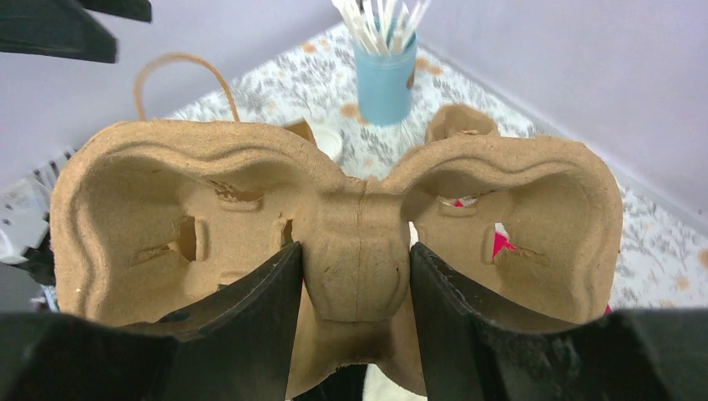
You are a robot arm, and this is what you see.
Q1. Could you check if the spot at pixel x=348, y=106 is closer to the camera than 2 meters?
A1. yep

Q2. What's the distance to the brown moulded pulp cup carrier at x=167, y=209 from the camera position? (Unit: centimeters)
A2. around 15.2 centimeters

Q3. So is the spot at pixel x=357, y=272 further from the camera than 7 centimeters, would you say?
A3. yep

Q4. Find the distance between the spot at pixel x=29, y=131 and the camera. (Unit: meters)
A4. around 0.646 meters

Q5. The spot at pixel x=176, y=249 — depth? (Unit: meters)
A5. around 0.162 meters

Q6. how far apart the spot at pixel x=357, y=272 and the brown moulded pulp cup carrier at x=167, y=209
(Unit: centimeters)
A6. around 8.7 centimeters

